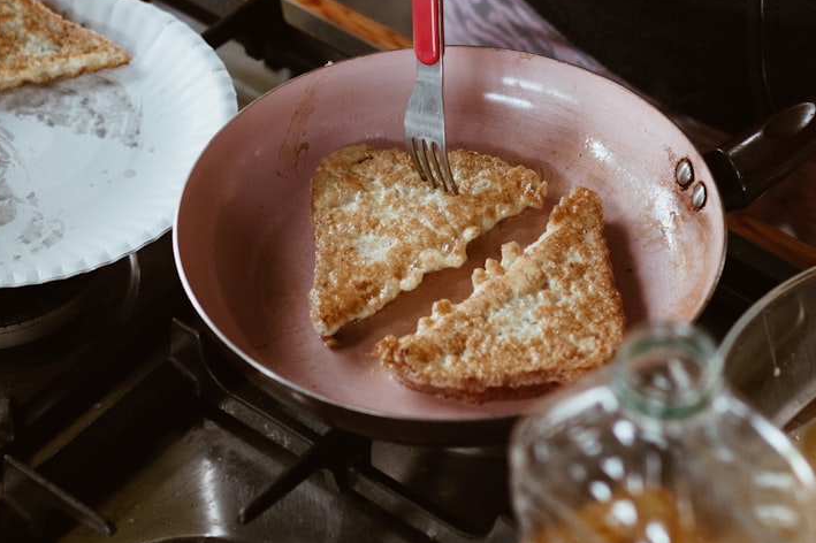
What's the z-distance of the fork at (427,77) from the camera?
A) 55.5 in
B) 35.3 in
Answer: B
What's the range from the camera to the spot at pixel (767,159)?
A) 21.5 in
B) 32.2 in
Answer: B
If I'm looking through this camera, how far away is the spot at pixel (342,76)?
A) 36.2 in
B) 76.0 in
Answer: A
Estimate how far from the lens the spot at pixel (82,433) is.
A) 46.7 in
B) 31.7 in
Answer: B
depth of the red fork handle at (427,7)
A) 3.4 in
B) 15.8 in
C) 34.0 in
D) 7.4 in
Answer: C
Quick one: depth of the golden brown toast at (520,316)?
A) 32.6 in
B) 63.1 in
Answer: A
